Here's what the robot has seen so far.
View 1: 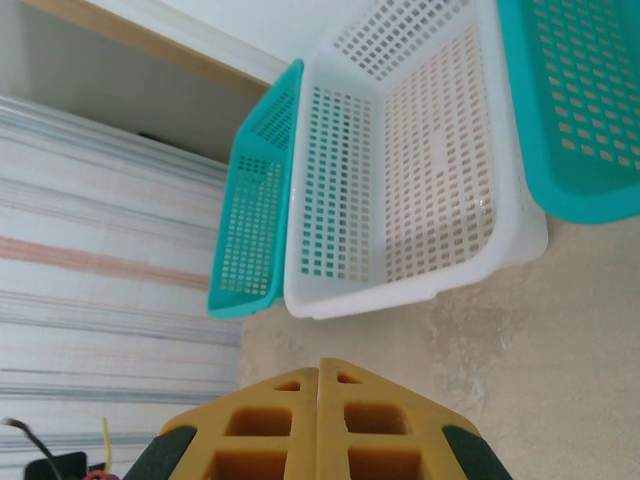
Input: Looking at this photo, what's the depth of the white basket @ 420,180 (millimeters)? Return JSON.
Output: {"result_mm": 421}
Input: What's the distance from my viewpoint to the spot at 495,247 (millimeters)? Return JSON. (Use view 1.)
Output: {"result_mm": 212}
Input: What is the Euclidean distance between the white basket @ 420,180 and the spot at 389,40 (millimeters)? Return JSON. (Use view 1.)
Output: {"result_mm": 179}
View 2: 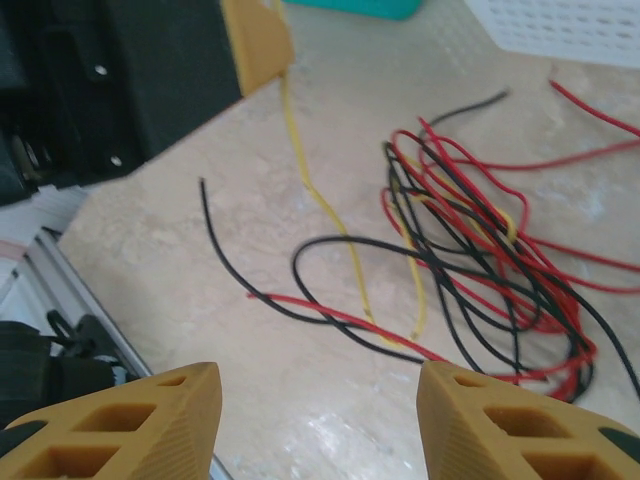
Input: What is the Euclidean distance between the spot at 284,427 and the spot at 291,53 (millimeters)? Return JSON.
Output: {"result_mm": 262}
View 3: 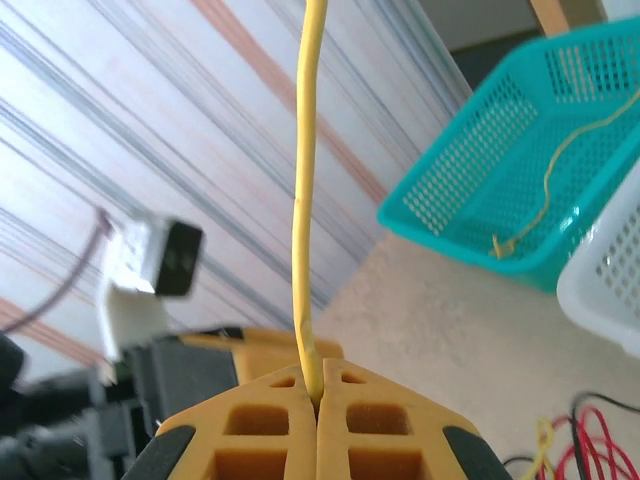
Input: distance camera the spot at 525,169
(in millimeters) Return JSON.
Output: {"result_mm": 559}
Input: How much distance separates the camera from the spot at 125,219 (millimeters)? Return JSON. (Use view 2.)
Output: {"result_mm": 487}
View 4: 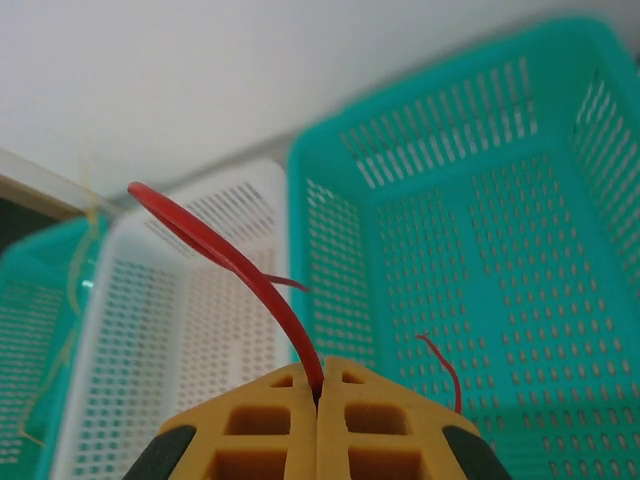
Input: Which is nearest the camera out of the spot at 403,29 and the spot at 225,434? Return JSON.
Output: {"result": "spot at 225,434"}
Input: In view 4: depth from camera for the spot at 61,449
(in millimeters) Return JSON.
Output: {"result_mm": 378}
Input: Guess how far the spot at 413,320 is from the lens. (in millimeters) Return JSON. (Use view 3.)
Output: {"result_mm": 531}
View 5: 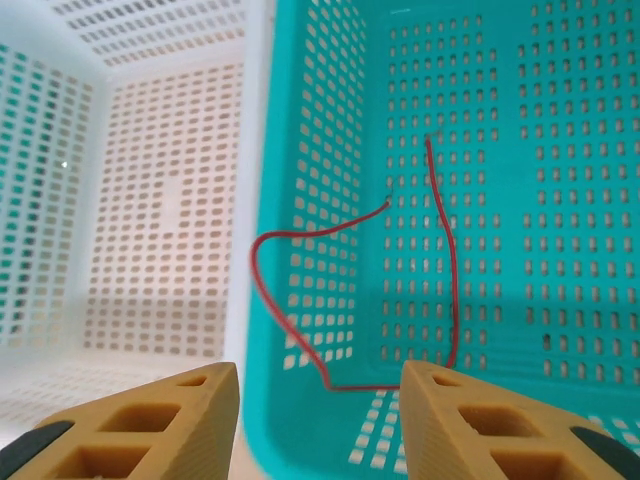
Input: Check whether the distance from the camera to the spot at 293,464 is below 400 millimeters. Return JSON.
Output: {"result": true}
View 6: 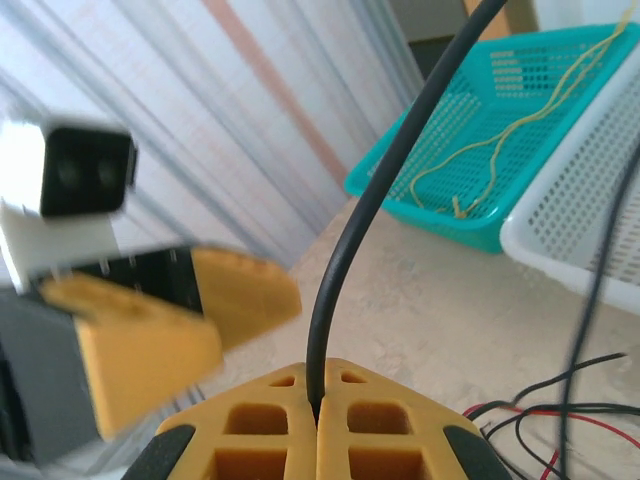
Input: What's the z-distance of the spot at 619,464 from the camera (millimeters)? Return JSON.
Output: {"result_mm": 318}
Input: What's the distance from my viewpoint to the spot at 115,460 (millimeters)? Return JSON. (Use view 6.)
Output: {"result_mm": 661}
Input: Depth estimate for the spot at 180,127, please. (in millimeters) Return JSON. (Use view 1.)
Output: {"result_mm": 843}
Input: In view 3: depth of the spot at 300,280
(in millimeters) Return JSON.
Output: {"result_mm": 78}
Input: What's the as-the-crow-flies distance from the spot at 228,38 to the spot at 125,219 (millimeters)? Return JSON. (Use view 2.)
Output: {"result_mm": 428}
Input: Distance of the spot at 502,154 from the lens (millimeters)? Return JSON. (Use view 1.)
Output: {"result_mm": 219}
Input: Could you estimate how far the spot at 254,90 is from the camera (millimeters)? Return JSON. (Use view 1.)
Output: {"result_mm": 739}
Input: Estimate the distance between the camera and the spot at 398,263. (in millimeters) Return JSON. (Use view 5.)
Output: {"result_mm": 276}
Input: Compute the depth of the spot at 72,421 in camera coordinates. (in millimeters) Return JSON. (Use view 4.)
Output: {"result_mm": 391}
